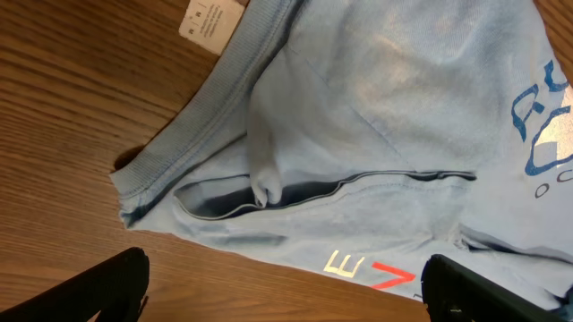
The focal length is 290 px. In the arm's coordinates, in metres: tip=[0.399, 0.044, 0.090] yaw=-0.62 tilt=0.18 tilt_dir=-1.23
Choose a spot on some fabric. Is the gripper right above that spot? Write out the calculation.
Fabric: pixel (363, 152)
Spot straight below the gripper: (262, 135)
Offset right in the image ≈ 0.064 m
Offset up in the image ≈ -0.014 m
Image right, in the arm's axes = (cos(yaw), sin(yaw)) = (cos(-0.62), sin(-0.62)) = (0.814, -0.581)
Image up, in the arm's axes = (-sin(yaw), cos(yaw)) = (0.581, 0.814)
Move = offset right × image right + offset up × image up = 0.064 × (0.814, -0.581) + (-0.014) × (0.581, 0.814) = (0.044, -0.049) m
Goal = tip + move = (0.399, 0.044) + (0.044, -0.049) = (0.443, -0.005) m
Distance to move = √(0.044² + (-0.049)²) = 0.066 m
Lined up (within 0.02 m)? 0.066 ≥ 0.02, so no
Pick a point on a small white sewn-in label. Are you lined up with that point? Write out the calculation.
Small white sewn-in label: pixel (213, 16)
Spot straight below the gripper: (262, 135)
Offset right in the image ≈ -0.021 m
Offset up in the image ≈ 0.065 m
Image right, in the arm's axes = (cos(yaw), sin(yaw)) = (cos(-0.62), sin(-0.62)) = (0.814, -0.581)
Image up, in the arm's axes = (-sin(yaw), cos(yaw)) = (0.581, 0.814)
Move = offset right × image right + offset up × image up = -0.021 × (0.814, -0.581) + 0.065 × (0.581, 0.814) = (0.021, 0.065) m
Goal = tip + move = (0.399, 0.044) + (0.021, 0.065) = (0.420, 0.109) m
Distance to move = √(0.021² + 0.065²) = 0.068 m
Lined up (within 0.02 m)? 0.068 ≥ 0.02, so no
